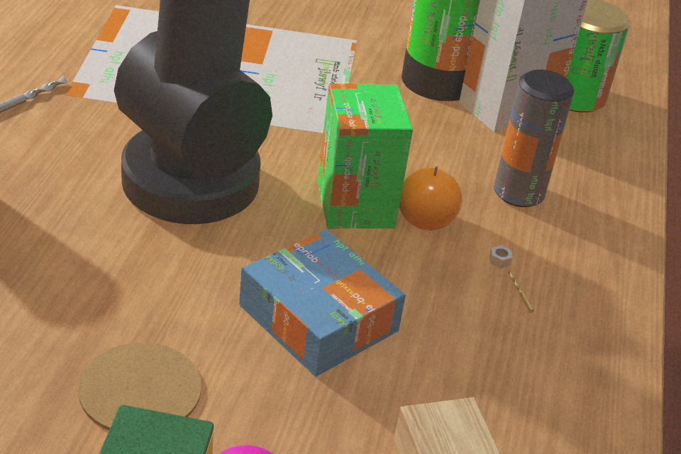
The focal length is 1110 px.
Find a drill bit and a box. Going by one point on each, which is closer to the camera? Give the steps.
Drill bit: pixel (30, 94), depth ≈ 117.4 cm
Box: pixel (320, 301), depth ≈ 91.6 cm
Compare the depths: 91.6 < 117.4
Closer to the camera: box
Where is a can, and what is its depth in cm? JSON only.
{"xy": [596, 54], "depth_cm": 122.4}
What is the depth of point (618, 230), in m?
1.108
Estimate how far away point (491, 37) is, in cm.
118.3
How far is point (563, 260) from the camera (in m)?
1.062
